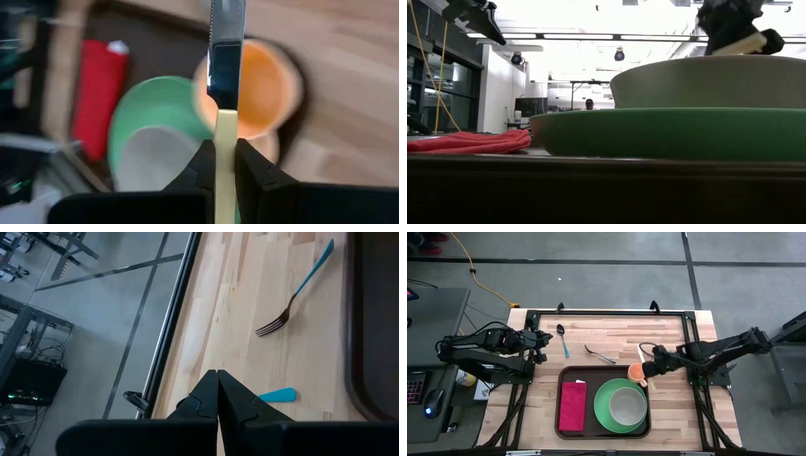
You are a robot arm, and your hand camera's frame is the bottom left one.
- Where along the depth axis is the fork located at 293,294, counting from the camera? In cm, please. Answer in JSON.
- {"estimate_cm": 35.3}
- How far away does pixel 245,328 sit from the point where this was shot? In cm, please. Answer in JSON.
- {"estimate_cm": 38.1}
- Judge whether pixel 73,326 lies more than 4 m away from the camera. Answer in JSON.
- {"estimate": false}
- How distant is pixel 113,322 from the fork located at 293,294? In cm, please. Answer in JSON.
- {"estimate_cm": 220.8}
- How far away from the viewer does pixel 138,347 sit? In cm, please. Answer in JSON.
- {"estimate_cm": 188.5}
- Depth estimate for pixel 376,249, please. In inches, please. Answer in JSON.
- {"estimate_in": 12.0}
